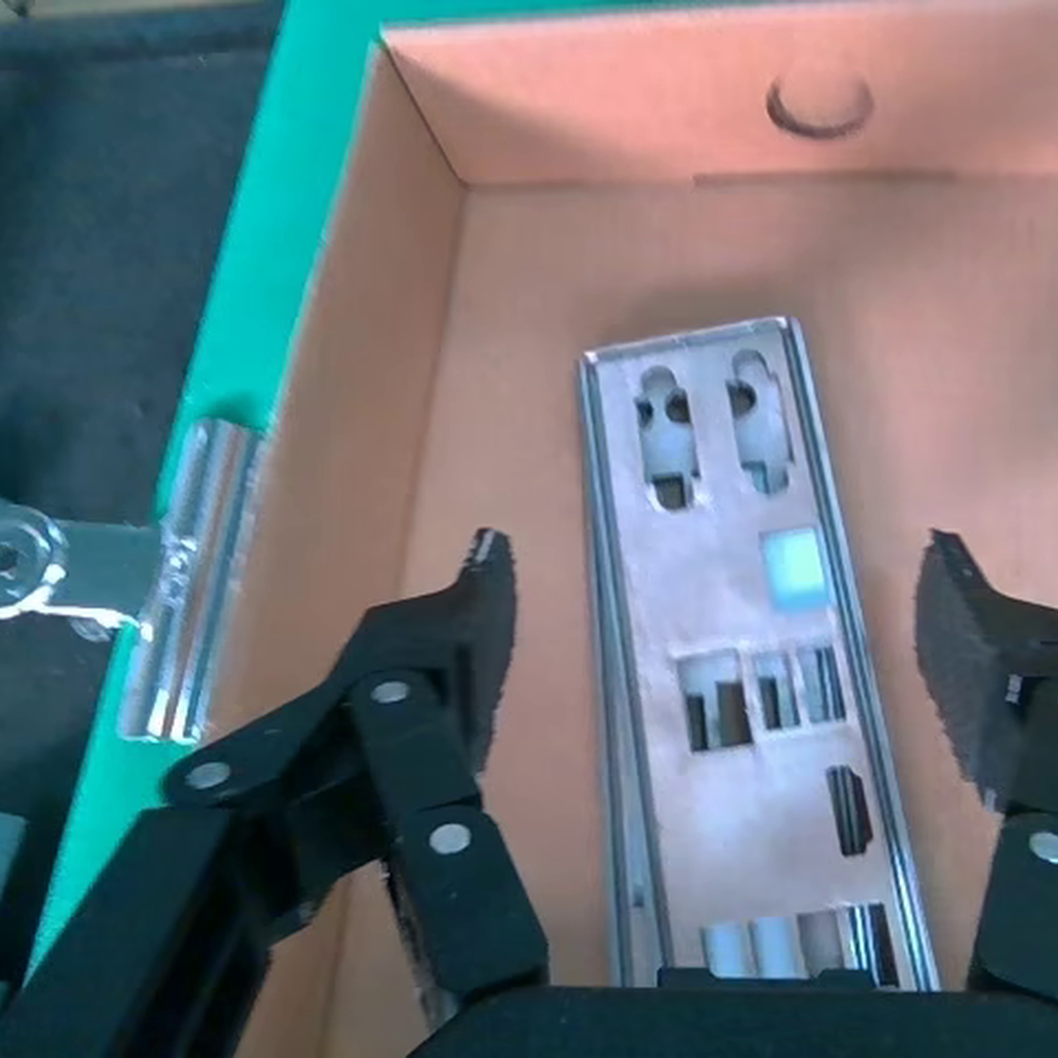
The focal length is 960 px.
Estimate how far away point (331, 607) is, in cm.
23.4
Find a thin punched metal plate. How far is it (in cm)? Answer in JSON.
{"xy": [763, 876], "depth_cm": 21.1}
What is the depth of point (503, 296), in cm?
27.7
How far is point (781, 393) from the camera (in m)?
0.241
